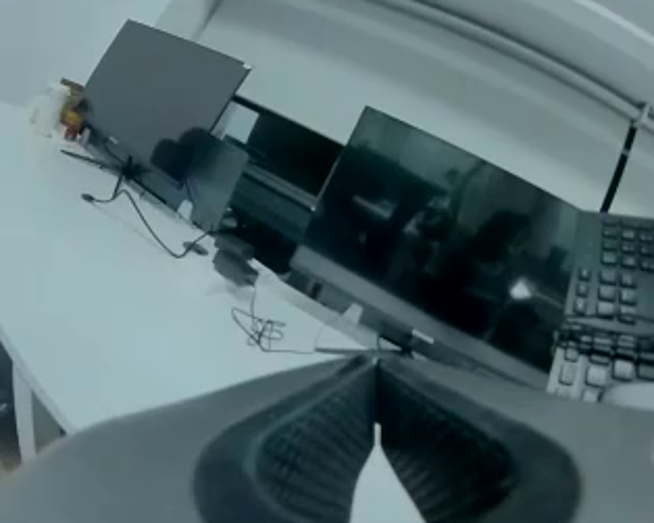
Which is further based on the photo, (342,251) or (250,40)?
(250,40)

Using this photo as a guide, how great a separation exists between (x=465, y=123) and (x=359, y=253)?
2.152ft

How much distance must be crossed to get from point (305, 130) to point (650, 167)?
1.293 meters

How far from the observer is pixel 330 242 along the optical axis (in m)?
0.628

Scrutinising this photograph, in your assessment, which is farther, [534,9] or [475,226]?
[534,9]

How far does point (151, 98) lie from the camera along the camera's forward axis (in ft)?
2.578

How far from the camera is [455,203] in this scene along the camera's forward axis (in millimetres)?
546

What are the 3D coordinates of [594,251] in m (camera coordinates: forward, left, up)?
(0.260, -0.277, 0.000)

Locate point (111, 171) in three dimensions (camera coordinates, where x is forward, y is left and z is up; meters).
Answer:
(0.909, 0.707, 0.262)

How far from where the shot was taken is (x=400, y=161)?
565mm

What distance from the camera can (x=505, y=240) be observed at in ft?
1.734

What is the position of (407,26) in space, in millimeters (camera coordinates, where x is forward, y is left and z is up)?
(914, -276, 852)

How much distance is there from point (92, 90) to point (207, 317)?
942 mm

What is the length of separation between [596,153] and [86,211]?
58.68 inches

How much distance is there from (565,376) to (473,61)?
3.527 ft

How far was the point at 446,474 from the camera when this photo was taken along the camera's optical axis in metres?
0.080

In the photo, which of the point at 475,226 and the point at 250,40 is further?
the point at 250,40

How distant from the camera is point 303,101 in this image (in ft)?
3.450

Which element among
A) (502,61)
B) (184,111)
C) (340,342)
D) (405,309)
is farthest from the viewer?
(502,61)

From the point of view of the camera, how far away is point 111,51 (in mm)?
838

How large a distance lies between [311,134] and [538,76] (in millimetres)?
853

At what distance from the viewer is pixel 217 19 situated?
1.116 metres

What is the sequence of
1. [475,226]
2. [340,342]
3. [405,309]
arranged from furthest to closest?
[340,342] > [405,309] > [475,226]
